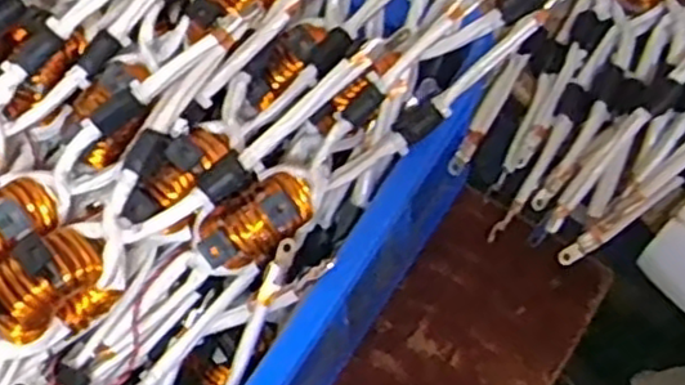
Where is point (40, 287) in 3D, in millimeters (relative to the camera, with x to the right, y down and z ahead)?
(-174, 56, 487)

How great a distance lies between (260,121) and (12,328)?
20.8cm

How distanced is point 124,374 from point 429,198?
32.3 centimetres

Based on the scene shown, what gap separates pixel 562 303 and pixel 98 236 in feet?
1.378

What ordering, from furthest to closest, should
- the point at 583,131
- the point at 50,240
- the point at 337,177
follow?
the point at 583,131
the point at 337,177
the point at 50,240

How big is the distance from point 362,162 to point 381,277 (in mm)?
192

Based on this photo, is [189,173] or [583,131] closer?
[189,173]

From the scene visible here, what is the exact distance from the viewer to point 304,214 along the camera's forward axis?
0.552 m

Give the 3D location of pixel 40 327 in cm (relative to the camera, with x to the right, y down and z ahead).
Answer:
(-18.1, 8.2, 50.7)

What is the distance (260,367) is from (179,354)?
0.057 meters

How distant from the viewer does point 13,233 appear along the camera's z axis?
514mm

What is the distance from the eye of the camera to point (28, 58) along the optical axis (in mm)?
558

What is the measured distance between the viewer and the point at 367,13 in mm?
616

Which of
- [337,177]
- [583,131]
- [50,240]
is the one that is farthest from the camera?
[583,131]

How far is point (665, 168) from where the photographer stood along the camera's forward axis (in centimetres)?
65.7

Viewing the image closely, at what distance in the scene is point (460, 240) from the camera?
75.8 cm

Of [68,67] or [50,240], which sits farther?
[68,67]

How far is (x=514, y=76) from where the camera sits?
72.5 centimetres

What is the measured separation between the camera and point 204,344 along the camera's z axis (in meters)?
0.595

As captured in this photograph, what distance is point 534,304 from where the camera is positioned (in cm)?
73.8

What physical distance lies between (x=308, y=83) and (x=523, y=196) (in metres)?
0.223

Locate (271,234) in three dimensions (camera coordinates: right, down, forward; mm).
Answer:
(-46, 28, 537)

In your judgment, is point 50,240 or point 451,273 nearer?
point 50,240
